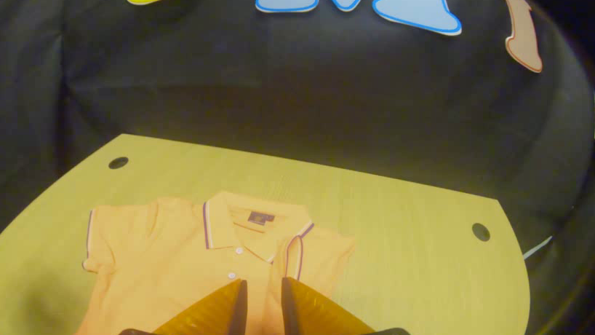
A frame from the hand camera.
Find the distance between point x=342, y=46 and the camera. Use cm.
That's 36.5 cm.

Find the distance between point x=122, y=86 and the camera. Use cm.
That's 49.1 cm.

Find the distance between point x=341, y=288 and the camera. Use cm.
That's 26.8 cm.

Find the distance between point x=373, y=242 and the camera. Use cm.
That's 34.8 cm.

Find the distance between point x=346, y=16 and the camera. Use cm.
That's 32.4 cm.

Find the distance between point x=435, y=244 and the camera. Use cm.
That's 34.4 cm.

